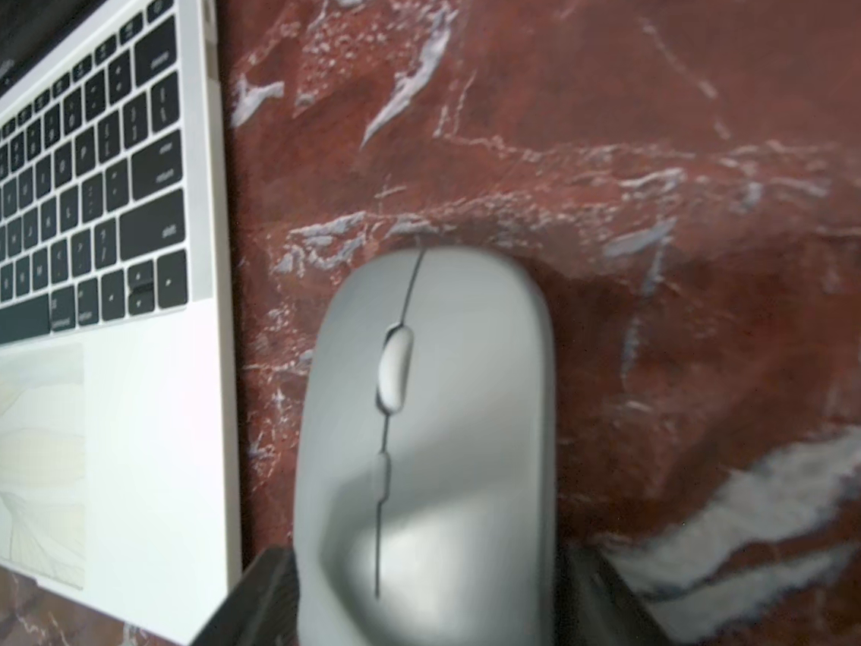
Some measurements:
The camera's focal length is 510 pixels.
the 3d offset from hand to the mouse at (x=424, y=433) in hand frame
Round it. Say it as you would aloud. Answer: left: zero centimetres / up: two centimetres / forward: one centimetre
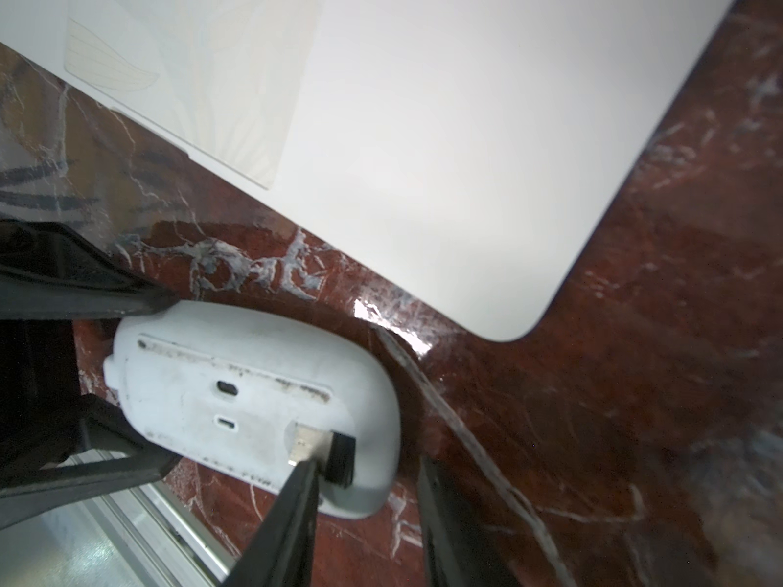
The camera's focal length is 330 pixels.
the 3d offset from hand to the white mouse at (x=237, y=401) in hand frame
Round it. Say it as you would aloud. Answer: left: four centimetres / up: one centimetre / forward: one centimetre
